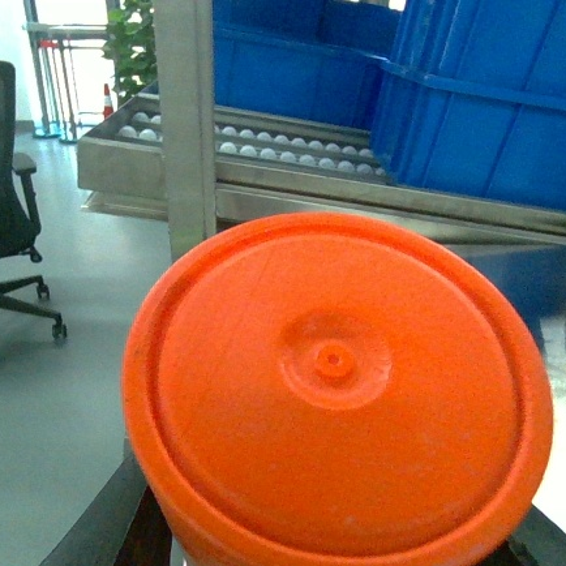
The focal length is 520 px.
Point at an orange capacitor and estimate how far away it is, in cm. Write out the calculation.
Location: (338, 417)
Edge pixels: (154, 492), (520, 319)
Span in pixels = √((520 − 154)² + (492 − 319)²) = 405 px
Real span ≈ 4.9 cm
Depth = focal length × real span ÷ span in pixels = 520 × 4.9 ÷ 405 = 6.3 cm
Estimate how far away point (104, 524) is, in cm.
6.9
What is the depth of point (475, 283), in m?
0.066
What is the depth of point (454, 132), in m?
0.761
